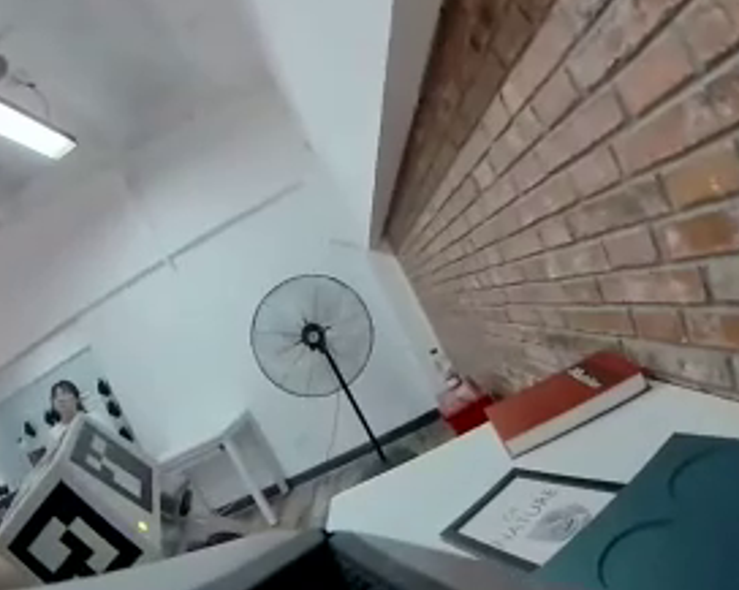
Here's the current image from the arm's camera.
Q: Tell me which of the spot at (6,449) and the spot at (628,243) is more distant from the lens.
A: The spot at (6,449).
Q: 4 feet — is the spot at (332,186) closer than that to the camera? Return a boolean.
A: False
Q: From the camera's point of view, is the spot at (235,422) more than 5 feet away? Return a boolean.
A: True
Q: how far is it the spot at (628,243) to the spot at (332,186)
[feet]
A: Approximately 9.3 feet.
Q: How far into the scene is the spot at (77,210), counting from the camera (feet)?
A: Approximately 10.2 feet.
